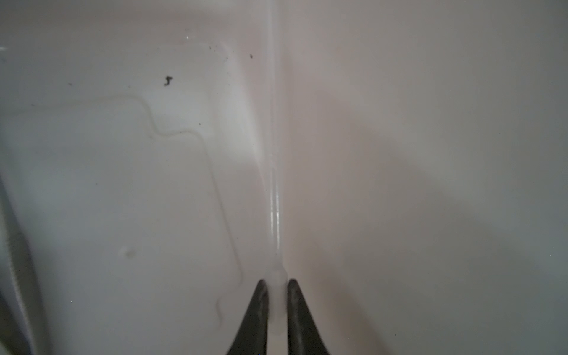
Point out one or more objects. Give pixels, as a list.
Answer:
- dropper (274, 184)

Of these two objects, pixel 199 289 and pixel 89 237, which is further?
pixel 199 289

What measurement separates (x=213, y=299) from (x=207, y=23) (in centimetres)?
14.3

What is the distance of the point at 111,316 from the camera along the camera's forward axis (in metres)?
0.10

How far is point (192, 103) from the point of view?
10.2cm

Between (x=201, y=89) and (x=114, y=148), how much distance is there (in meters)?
0.05

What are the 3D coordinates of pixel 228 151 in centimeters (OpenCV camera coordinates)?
(-2.7, -1.4, 11.3)

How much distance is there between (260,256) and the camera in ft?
0.43

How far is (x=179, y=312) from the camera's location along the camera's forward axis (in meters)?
0.12

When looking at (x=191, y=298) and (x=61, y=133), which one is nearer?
(x=61, y=133)

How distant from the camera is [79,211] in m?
0.09

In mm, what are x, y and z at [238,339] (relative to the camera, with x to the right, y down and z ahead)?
(-12, 47, 62)

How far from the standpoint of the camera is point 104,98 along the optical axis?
3.43 inches

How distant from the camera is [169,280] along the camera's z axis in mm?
111

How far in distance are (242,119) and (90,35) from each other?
6.9cm

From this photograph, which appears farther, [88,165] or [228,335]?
[228,335]

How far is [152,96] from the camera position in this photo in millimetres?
94

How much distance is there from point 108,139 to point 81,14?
0.04 metres
